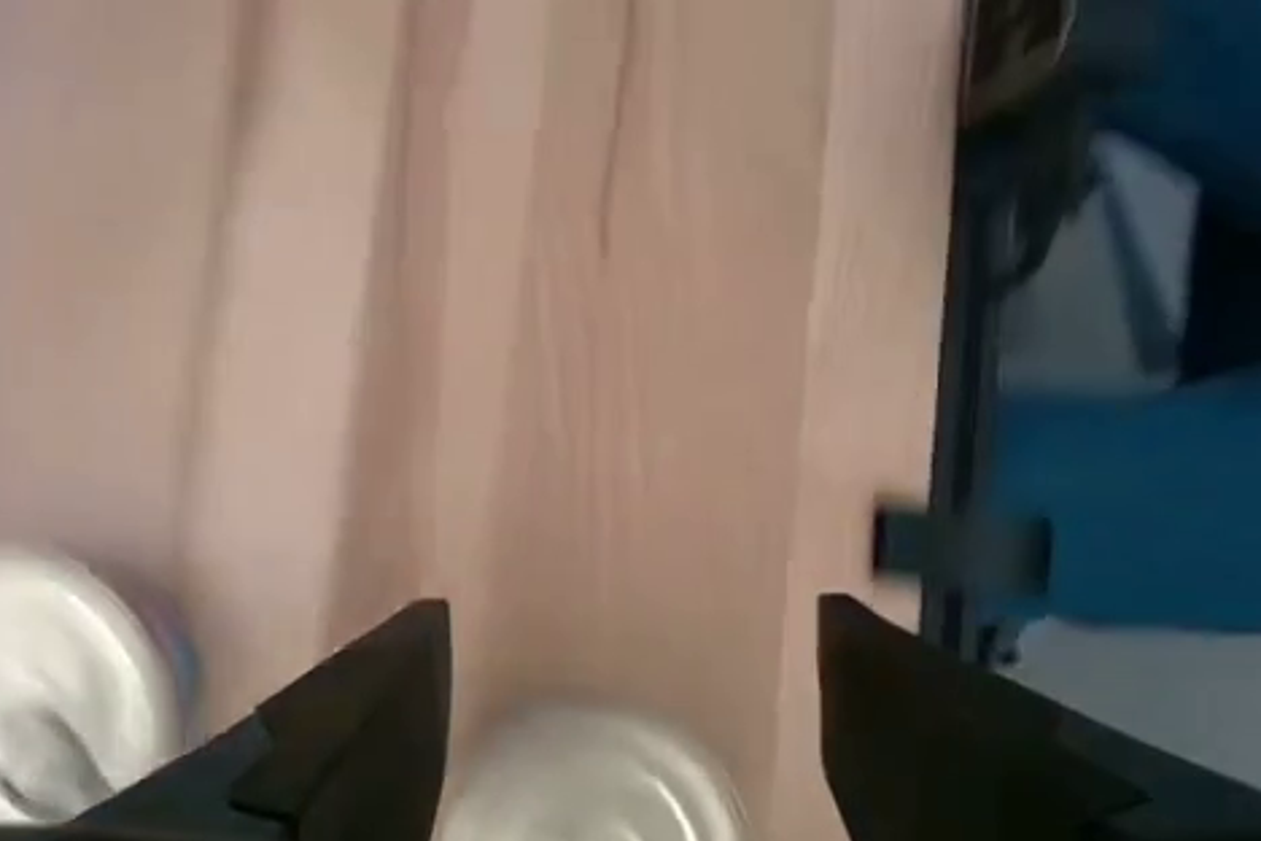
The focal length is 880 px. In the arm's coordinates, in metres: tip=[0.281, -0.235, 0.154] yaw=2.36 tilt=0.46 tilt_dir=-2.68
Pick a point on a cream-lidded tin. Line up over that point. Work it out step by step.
Cream-lidded tin: at (594, 826)
Going straight down, the gripper lands at: (490, 601)
Offset right in the picture ≈ 0.022 m
Offset up in the picture ≈ -0.055 m
Picture right, in the arm's axes = (cos(yaw), sin(yaw)) = (cos(2.36), sin(2.36)) = (-0.710, 0.704)
Picture up, in the arm's axes = (-sin(yaw), cos(yaw)) = (-0.704, -0.710)
Move = offset right × picture right + offset up × picture up = 0.022 × (-0.710, 0.704) + (-0.055) × (-0.704, -0.710) = (0.023, 0.055) m
Target = tip + move = (0.281, -0.235) + (0.023, 0.055) = (0.304, -0.180) m
Distance to move = √(0.023² + 0.055²) = 0.060 m
Lined up already (within 0.02 m)? 0.060 ≥ 0.02, so no
